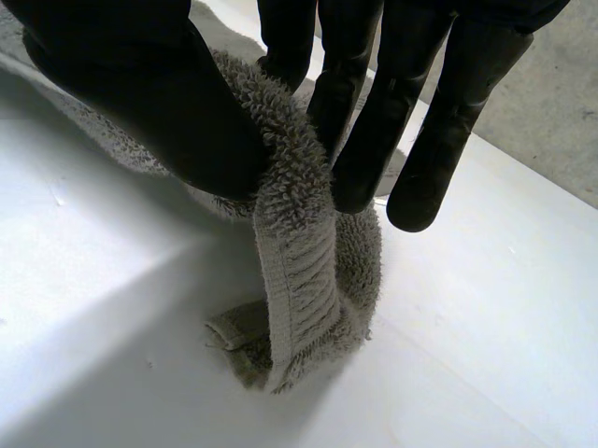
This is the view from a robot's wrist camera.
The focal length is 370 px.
larger camera distance the point at (531, 234) or the point at (512, 91) = point at (512, 91)
the point at (480, 186) → the point at (561, 122) length (mm) = 200
distance from camera to the point at (530, 197) (mm) = 525
